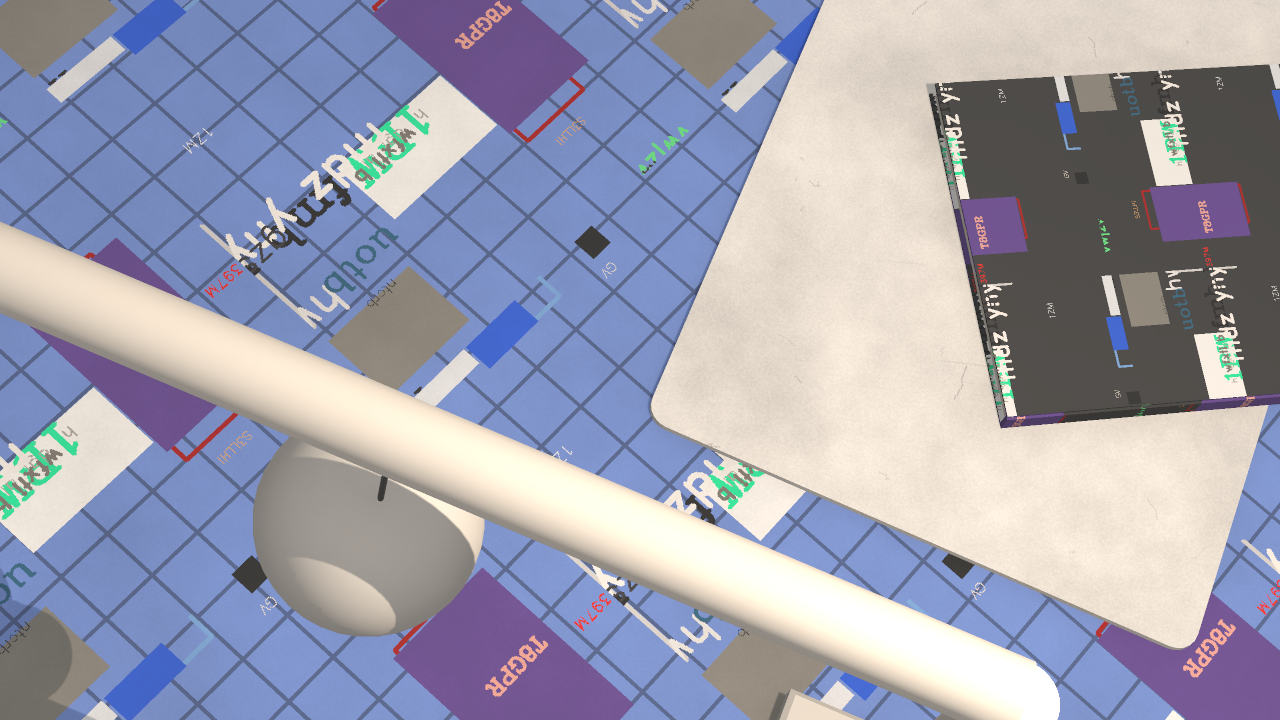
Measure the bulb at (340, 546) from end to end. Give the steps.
Actual span ~ 5.3 cm
Opposite edges: (253, 509), (455, 595)
Span in pixels = sqrt((455 - 253)**2 + (595 - 509)**2) = 220 px
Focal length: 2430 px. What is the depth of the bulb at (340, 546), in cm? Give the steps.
Depth = focal length * actual span / span in pixels = 2430 * 5.3 / 220 = 58.5 cm
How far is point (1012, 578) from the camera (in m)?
0.87
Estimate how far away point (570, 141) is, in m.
0.91
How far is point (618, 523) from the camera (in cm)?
52.7
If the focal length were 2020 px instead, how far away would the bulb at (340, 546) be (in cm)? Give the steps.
Depth = focal length * actual span / span in pixels = 2020 * 5.3 / 220 = 48.7 cm
